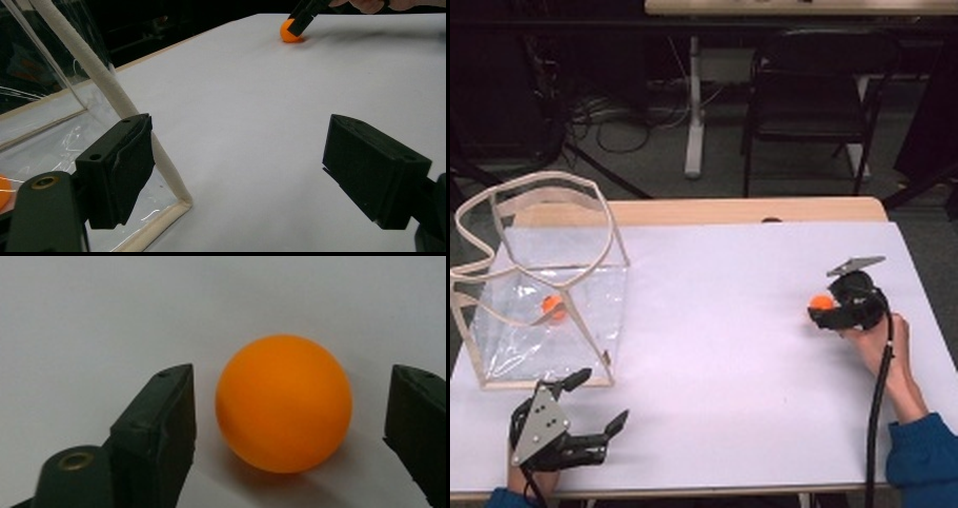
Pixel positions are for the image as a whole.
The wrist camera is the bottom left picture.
Which is the closer of the two, the point at (373, 321) or the ball at (283, 403)?

The ball at (283, 403)

Range to the point at (224, 261)?

15.1 cm

What's the camera's distance to the point at (208, 468)?

12.4 cm

